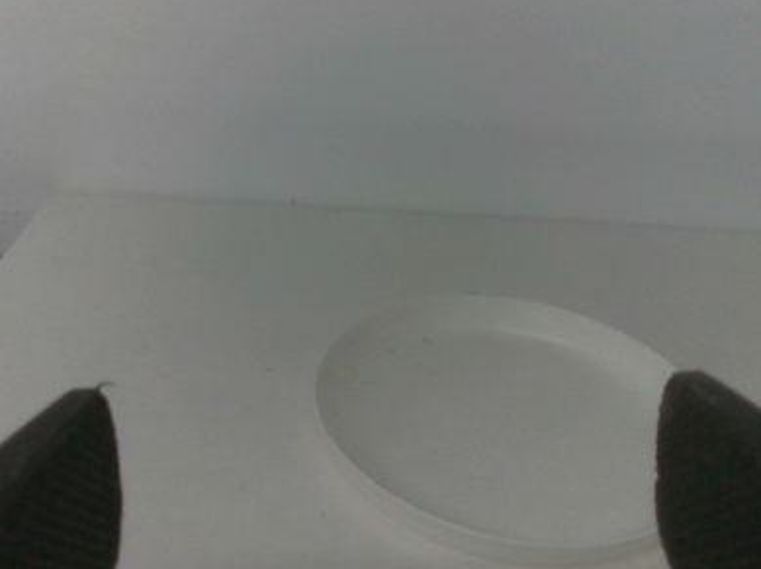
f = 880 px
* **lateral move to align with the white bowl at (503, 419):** right 6.7 centimetres
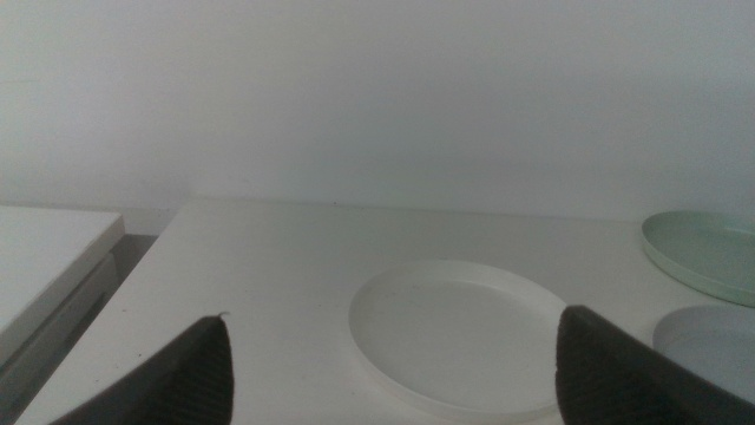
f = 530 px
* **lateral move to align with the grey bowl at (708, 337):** right 27.7 centimetres
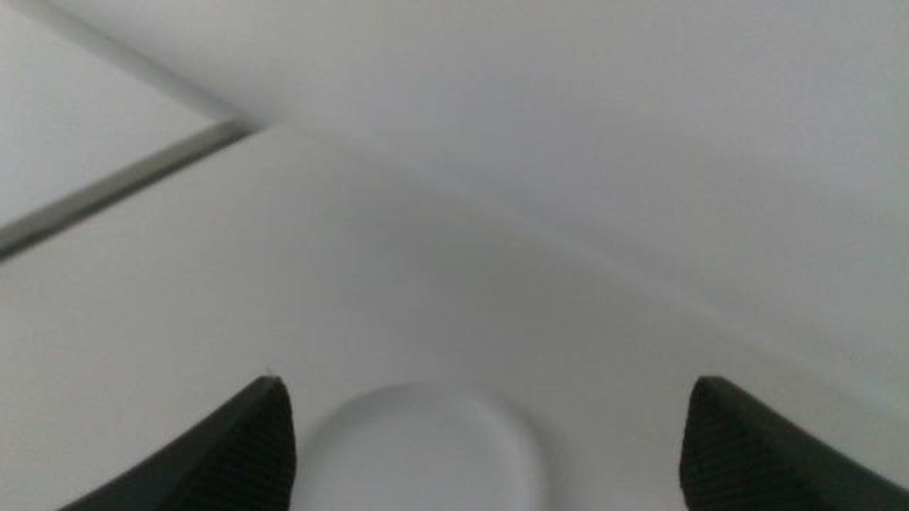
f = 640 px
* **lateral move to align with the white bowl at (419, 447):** left 3.6 centimetres
